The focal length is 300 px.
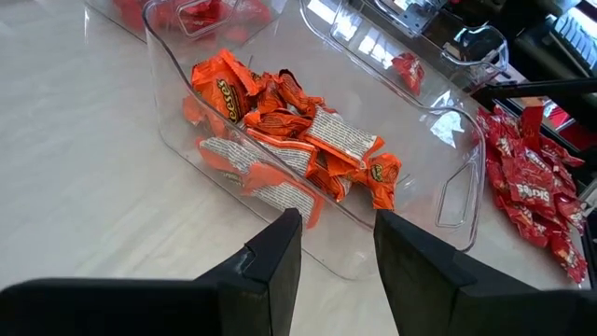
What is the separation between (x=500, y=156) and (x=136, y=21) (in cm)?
49.1

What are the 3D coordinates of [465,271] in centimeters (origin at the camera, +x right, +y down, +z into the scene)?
(3.4, 2.1, 6.2)

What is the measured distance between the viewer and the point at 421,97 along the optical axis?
0.49 metres

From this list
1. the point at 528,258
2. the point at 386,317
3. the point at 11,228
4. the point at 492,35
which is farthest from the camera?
the point at 492,35

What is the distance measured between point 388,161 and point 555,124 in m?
0.75

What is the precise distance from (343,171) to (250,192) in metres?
0.09

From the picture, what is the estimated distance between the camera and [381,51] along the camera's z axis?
522 millimetres

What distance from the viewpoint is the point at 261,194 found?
0.24 metres

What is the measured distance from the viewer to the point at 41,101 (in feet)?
0.77

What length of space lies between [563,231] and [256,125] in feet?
1.43

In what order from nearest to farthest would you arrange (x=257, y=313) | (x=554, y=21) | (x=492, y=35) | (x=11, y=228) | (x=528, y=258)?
(x=257, y=313), (x=11, y=228), (x=528, y=258), (x=492, y=35), (x=554, y=21)

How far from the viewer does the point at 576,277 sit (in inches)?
14.68

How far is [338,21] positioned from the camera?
0.52 metres

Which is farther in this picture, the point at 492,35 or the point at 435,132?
the point at 492,35

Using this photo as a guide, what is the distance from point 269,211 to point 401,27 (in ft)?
1.59

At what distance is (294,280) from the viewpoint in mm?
89

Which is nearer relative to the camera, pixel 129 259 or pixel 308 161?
pixel 129 259

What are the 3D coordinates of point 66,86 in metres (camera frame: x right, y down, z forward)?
(-0.197, -0.071, 0.251)

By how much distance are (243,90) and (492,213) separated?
0.35m

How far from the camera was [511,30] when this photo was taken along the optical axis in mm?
758

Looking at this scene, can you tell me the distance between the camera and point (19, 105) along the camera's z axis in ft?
0.74

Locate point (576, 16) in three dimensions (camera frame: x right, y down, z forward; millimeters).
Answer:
(854, -481, 933)

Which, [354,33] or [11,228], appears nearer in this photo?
[11,228]
